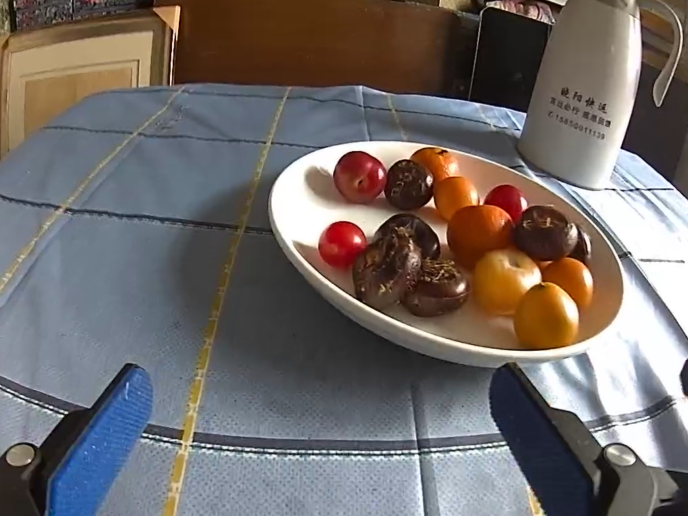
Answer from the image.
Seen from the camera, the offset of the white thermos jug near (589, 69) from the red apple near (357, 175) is 28.9 centimetres right, 15.9 centimetres up and 7.1 centimetres forward.
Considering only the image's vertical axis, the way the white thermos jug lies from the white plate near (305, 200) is up.
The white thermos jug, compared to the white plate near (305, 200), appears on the right side in the image.
